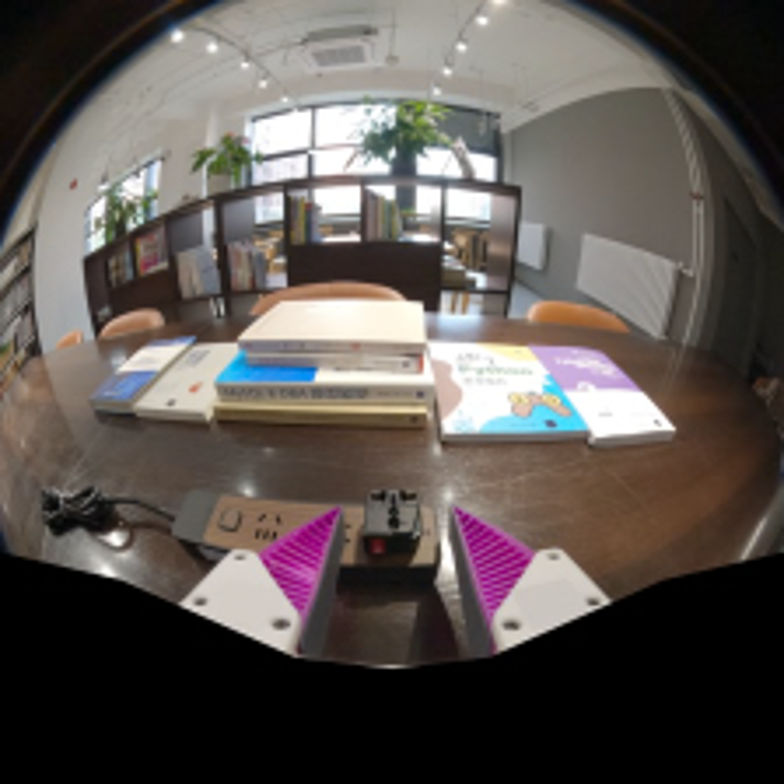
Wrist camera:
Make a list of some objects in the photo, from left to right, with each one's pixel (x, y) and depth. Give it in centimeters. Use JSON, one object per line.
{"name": "dark wooden bookshelf", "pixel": [180, 239], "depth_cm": 139.7}
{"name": "book", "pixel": [183, 390], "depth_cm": 38.4}
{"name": "book", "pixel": [239, 383], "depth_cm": 34.2}
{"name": "book", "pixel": [292, 327], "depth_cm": 38.2}
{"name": "book", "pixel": [323, 414], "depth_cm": 34.9}
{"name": "book", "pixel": [341, 362], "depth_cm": 36.0}
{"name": "orange chair", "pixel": [369, 292], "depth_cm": 76.8}
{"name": "book", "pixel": [484, 390], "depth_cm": 40.4}
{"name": "white radiator", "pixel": [533, 239], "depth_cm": 395.6}
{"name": "orange chair", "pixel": [554, 313], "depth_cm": 76.7}
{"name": "book", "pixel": [610, 404], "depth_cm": 37.4}

